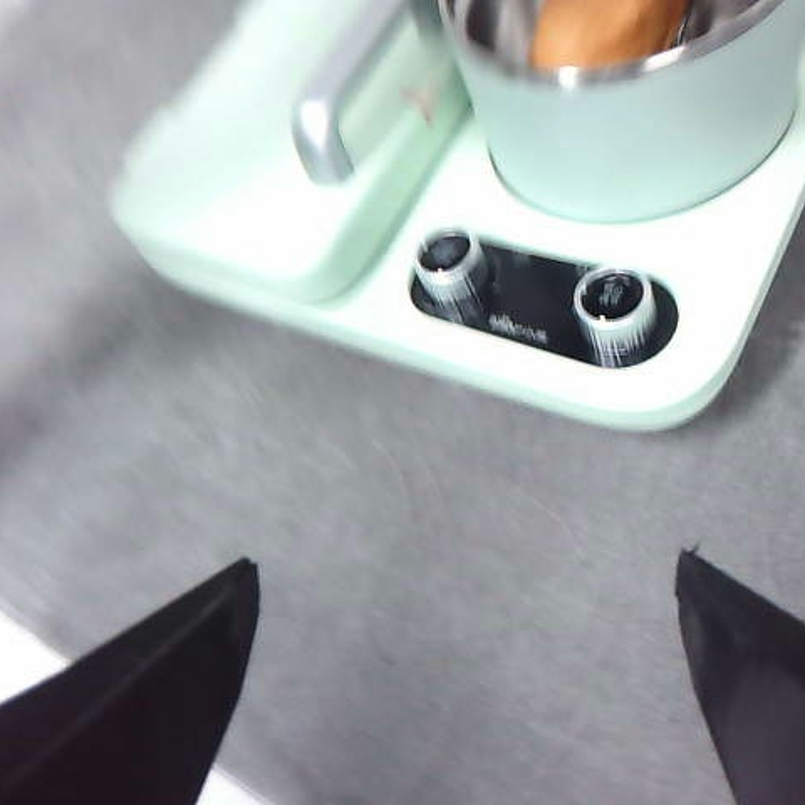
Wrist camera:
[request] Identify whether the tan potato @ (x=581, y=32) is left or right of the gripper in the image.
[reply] right
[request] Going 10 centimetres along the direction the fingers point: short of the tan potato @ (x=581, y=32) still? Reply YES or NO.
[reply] YES.
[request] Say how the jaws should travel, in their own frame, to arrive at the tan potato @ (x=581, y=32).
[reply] Right: 4.6 centimetres, up: 10.0 centimetres, forward: 23.8 centimetres.
